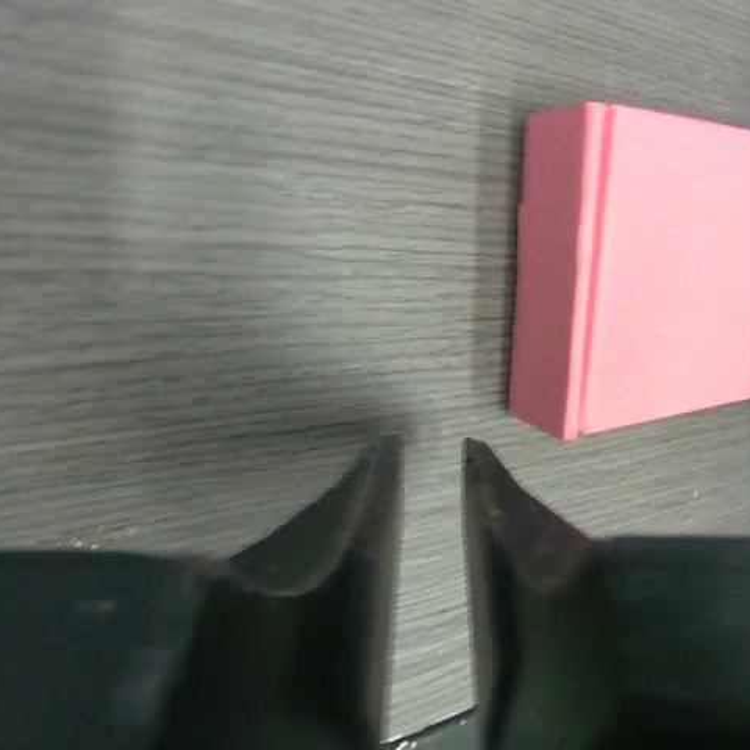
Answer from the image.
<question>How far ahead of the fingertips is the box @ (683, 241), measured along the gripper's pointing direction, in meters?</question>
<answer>0.051</answer>
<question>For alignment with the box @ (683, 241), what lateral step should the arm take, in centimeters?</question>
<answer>6.8 to the right</answer>
